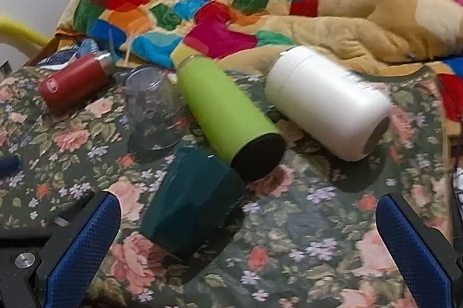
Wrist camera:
<question>Suppose the white canister and the green bottle at (228, 115) swapped spots. In the image, which side of the white canister would the green bottle at (228, 115) then be on: right or left?</question>
<answer>right</answer>
<question>If a visual-servo error is the red bottle at (75, 83)'s pixel position minus the white canister's, does the x part of that error point left or right?</question>
<answer>left</answer>
<question>Counting sideways only, which of the red bottle at (75, 83) or the green bottle at (228, 115) sits farther from the left side of the frame?</question>
<answer>the green bottle</answer>
